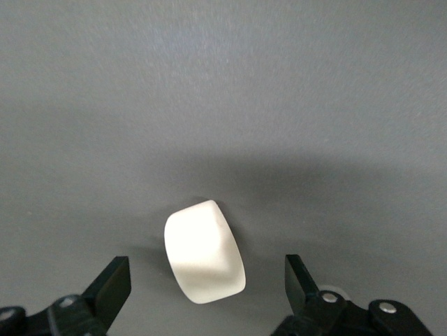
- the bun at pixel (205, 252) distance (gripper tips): 19 mm.
